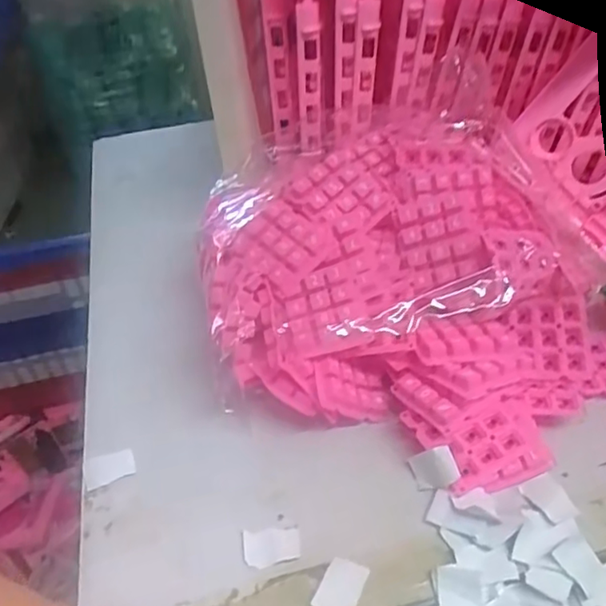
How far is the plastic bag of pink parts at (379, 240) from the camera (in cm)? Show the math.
Opposite edges: (209, 327), (532, 181)
True size ≈ 24.0 cm
Apparent size = √((532 − 209)² + (327 − 181)²) = 354 px
Focal length ≈ 630 px
Depth = focal length × true size / apparent size = 630 × 24.0 / 354 = 42.7 cm
